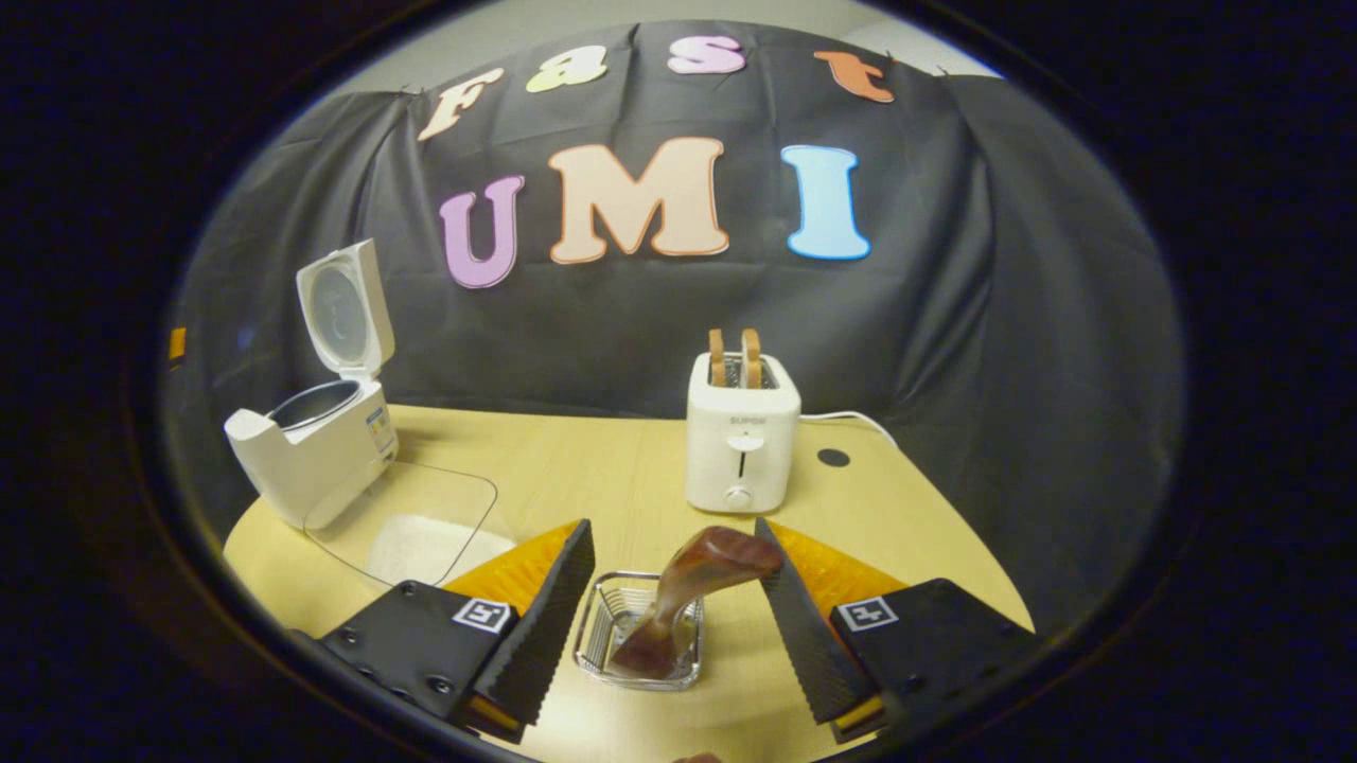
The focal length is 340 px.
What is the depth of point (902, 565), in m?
0.256
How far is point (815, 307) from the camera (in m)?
0.581
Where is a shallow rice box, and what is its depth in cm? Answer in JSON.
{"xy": [424, 545], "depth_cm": 27.0}
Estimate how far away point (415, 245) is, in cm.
61.6
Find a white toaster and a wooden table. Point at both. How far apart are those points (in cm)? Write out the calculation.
White toaster: at (740, 429), depth ≈ 32.3 cm
Wooden table: at (594, 466), depth ≈ 47.5 cm
Offset across the image ≈ 20.2 cm
Depth offset = 47.5 − 32.3 = 15.2 cm
Total distance = √(offset across the image² + depth offset²) = √(20.2² + 15.2²) = 25.3 cm
